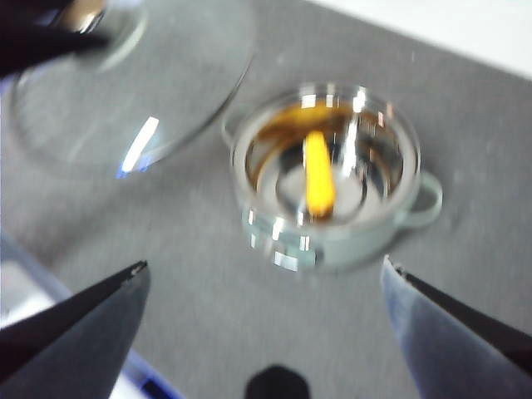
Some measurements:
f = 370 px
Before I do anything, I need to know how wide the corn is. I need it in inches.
That'd be about 1.5 in.
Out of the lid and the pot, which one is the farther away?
The farther one is the lid.
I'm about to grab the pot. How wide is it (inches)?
roughly 9.3 in
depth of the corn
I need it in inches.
I'd estimate 21.2 in.
